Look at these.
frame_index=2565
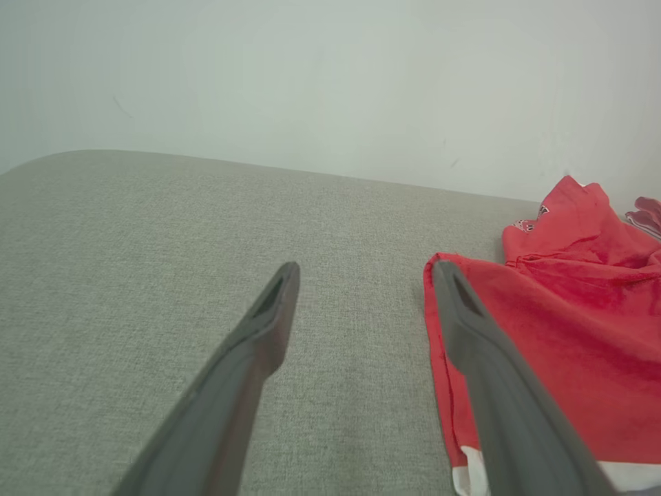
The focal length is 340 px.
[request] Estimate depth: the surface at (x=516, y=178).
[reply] 65.2 cm
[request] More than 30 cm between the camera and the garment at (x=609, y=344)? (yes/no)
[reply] No
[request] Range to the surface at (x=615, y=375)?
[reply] 19.4 cm
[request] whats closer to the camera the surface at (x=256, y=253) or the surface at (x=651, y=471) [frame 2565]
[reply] The surface at (x=651, y=471)
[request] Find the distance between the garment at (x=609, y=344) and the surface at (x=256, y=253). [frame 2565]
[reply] 26.9 cm
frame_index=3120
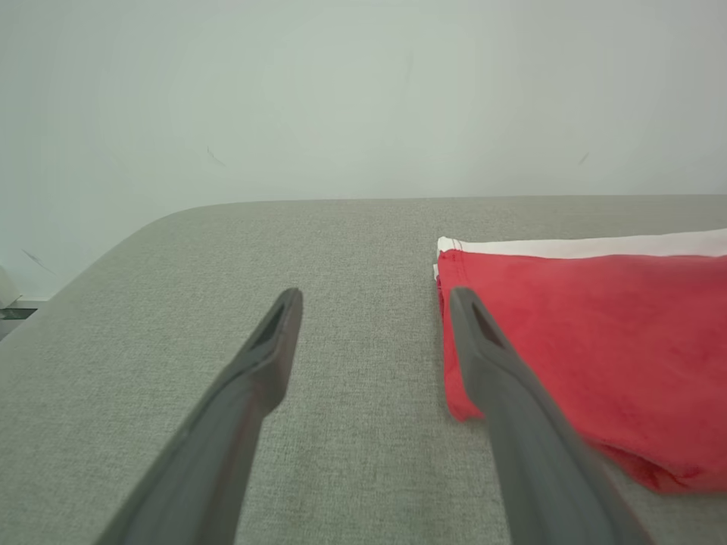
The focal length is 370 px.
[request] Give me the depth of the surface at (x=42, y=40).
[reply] 55.7 cm
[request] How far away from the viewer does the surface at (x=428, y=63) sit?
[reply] 53.2 cm
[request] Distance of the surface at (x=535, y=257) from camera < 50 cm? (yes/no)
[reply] Yes
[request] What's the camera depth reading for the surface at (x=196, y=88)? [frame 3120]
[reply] 57.5 cm
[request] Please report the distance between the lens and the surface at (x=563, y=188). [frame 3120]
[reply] 59.5 cm
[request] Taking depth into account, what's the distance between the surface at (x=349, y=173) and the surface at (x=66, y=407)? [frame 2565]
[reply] 56.1 cm
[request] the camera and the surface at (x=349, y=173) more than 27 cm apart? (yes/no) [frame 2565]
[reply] Yes
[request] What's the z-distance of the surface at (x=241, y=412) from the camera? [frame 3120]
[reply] 7.0 cm
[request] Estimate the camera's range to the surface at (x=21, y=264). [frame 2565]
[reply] 25.7 cm
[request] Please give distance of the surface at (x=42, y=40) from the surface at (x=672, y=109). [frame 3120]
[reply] 96.0 cm
